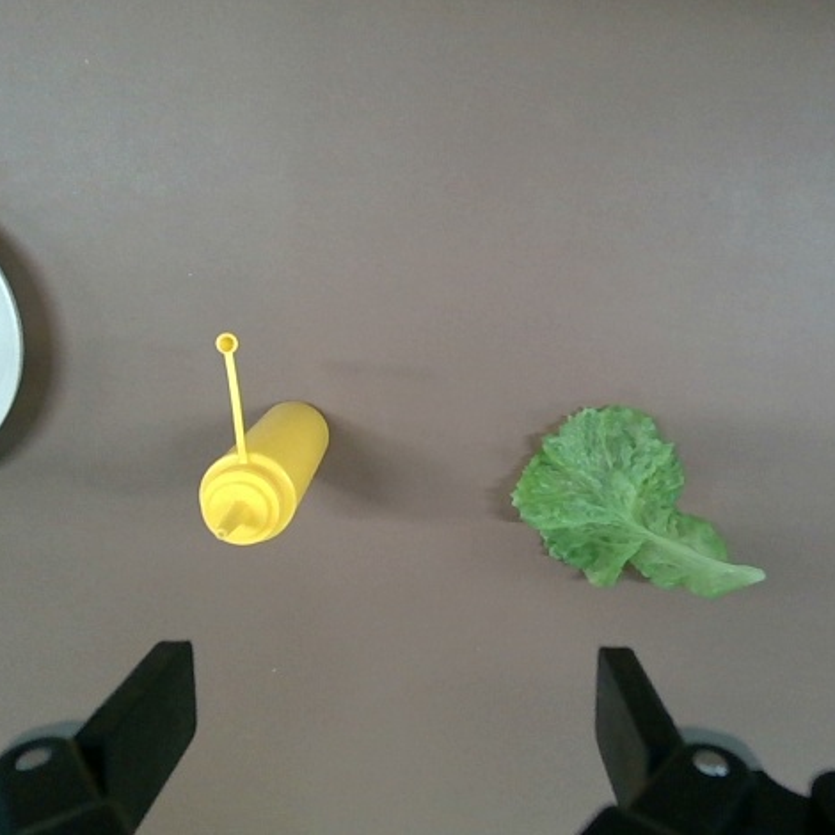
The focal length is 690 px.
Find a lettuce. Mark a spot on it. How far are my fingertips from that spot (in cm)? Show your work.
Where the fingertips would meet: pixel (401, 661), depth ≈ 16.4 cm
Lettuce: pixel (597, 489), depth ≈ 46.1 cm
Forward = object depth − fingertip depth = 46.1 − 16.4 = 29.7 cm
Right of the fingertips ≈ 11.2 cm
Down from the fingertips ≈ -0.8 cm
Total distance = √(forward² + right² + down²) = √(29.7² + 11.2² + (-0.8)²) = 31.8 cm
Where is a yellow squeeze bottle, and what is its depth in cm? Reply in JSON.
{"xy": [251, 493], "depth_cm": 32.3}
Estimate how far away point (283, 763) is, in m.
0.528
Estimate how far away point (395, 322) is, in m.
0.457
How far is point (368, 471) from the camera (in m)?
0.479
